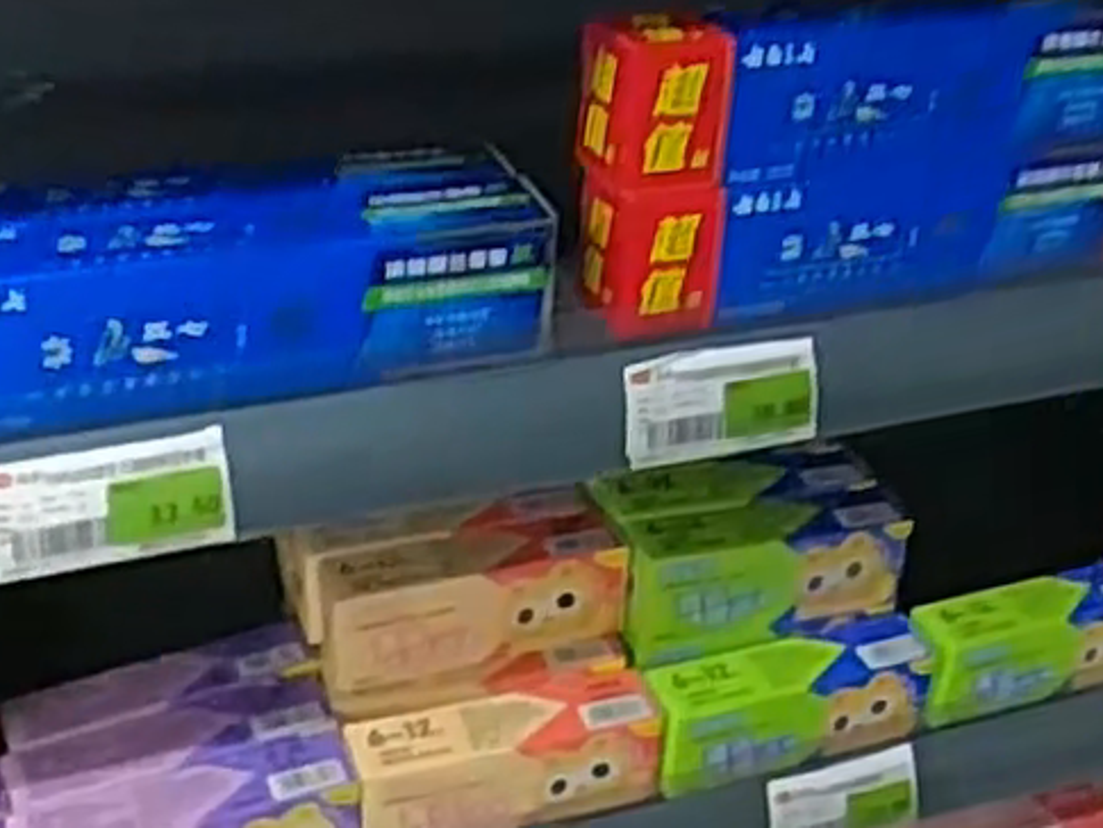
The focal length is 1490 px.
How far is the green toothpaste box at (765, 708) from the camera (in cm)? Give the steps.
Edges: (661, 744), (917, 684)
Actual size ≈ 12.8 cm
Size in pixels = √((917 - 661)² + (744 - 684)²) = 263 px
Distance from the camera = focal length × actual size / size in pixels = 1490 × 12.8 / 263 = 72.5 cm
